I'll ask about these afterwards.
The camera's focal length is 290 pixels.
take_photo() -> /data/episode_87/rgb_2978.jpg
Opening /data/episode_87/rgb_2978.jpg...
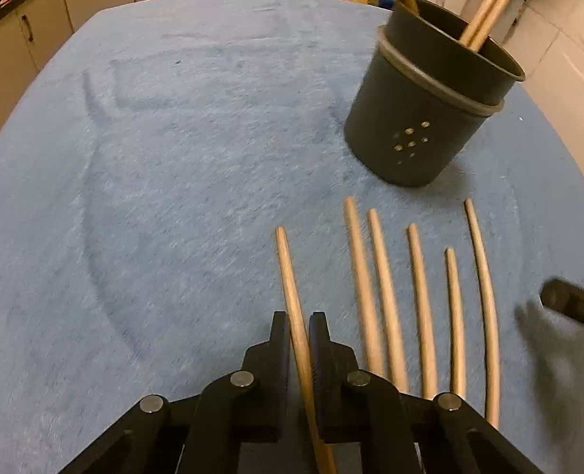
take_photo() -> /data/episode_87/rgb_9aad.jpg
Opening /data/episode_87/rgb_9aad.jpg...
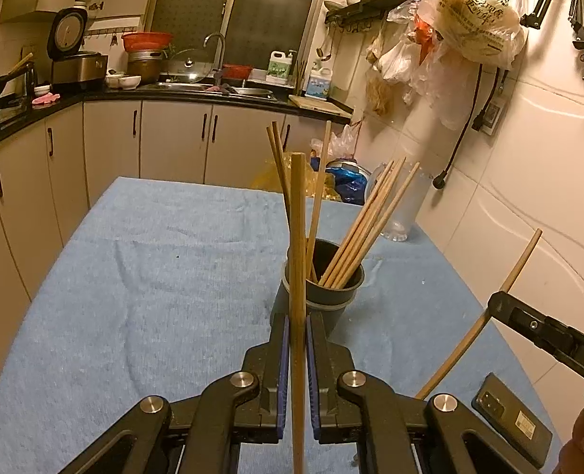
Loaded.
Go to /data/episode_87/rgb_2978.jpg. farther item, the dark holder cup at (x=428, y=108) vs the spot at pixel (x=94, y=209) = The spot at pixel (x=94, y=209).
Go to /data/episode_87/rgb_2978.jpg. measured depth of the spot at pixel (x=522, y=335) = 14.0 centimetres.
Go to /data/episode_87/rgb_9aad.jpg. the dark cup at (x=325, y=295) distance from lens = 26.6 centimetres.
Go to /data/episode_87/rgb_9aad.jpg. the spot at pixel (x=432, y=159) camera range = 81.4 centimetres.
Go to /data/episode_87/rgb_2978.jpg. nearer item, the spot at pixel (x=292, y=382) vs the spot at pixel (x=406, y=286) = The spot at pixel (x=292, y=382).
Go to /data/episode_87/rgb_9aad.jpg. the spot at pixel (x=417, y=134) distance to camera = 89.0 centimetres.
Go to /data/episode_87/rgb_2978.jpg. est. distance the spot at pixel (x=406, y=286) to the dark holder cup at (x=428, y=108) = 9.1 centimetres.
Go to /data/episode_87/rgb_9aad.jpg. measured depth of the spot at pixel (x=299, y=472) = 15.3 centimetres.
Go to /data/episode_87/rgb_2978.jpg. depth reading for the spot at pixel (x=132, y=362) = 10.9 centimetres.
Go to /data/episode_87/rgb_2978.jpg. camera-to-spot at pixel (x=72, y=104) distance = 17.7 centimetres.
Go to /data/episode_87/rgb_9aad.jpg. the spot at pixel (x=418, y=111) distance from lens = 87.5 centimetres.
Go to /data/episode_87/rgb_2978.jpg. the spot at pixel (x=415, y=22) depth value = 9.2 centimetres.
